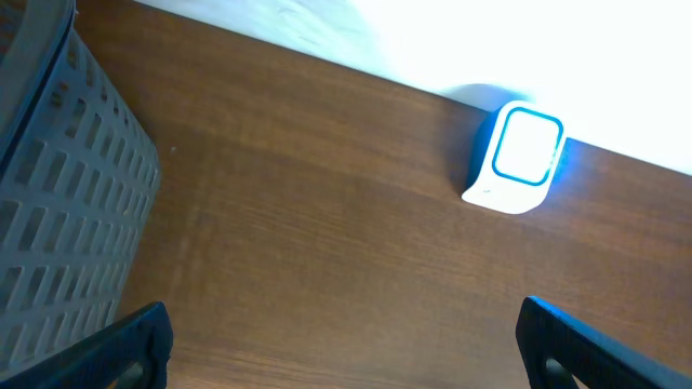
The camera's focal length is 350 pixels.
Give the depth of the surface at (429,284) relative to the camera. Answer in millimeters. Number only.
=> 455
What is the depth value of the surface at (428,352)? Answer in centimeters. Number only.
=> 44
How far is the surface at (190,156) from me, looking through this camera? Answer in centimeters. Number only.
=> 45
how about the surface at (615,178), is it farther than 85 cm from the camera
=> no
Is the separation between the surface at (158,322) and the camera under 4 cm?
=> no
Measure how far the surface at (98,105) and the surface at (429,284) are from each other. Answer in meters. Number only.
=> 0.40
